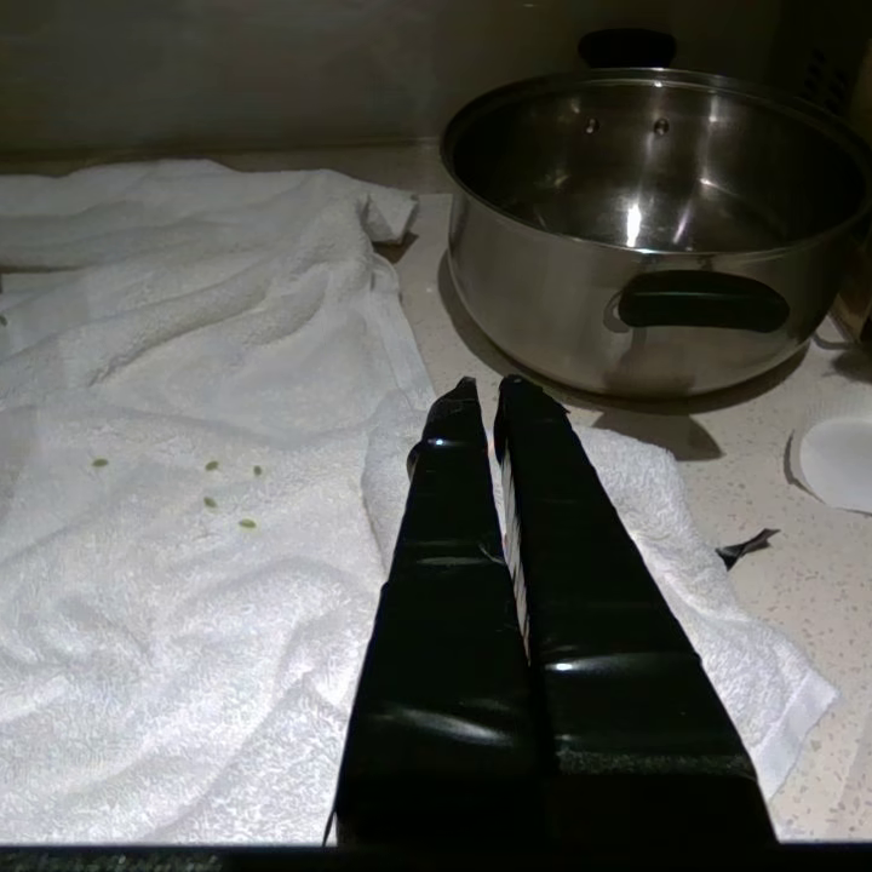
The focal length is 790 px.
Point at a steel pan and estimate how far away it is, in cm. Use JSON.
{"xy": [583, 302], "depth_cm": 39.2}
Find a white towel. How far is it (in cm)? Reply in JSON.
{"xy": [147, 363], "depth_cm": 46.0}
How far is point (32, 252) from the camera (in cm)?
55.8
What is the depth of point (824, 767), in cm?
29.7
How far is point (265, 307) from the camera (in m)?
0.491
